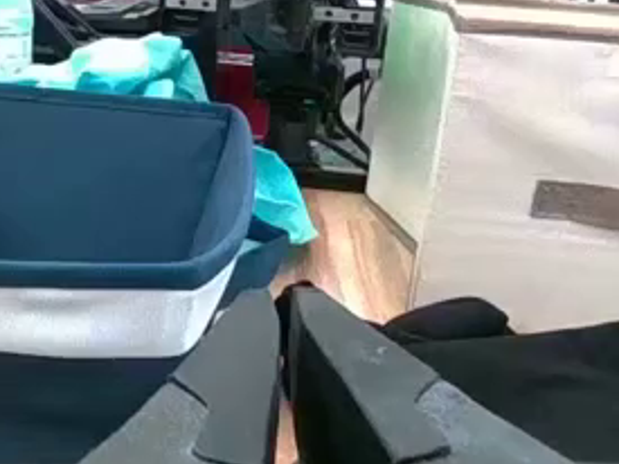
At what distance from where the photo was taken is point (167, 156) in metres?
0.439

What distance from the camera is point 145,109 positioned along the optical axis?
0.429m

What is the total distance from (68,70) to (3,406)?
39.5cm

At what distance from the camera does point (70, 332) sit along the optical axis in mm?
214

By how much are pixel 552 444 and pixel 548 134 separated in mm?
162

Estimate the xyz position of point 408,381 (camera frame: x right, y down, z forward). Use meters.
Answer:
(0.010, 0.015, 0.077)

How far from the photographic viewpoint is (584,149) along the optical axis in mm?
421

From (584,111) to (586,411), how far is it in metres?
0.156

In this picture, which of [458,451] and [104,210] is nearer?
[458,451]

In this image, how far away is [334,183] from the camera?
759mm

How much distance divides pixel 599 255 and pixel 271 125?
0.382m

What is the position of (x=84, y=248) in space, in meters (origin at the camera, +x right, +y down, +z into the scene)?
(-0.146, 0.011, 0.456)

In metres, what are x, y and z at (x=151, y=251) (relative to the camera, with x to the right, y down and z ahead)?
(-0.101, 0.012, 0.456)

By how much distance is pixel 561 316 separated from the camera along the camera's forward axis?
1.565 ft

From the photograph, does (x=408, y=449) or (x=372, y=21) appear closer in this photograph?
(x=408, y=449)

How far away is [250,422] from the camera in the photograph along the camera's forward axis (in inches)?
2.61

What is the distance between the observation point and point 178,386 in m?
0.072

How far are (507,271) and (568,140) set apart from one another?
0.291 feet

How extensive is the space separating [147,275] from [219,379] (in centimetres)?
14.3

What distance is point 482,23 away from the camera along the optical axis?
15.44 inches
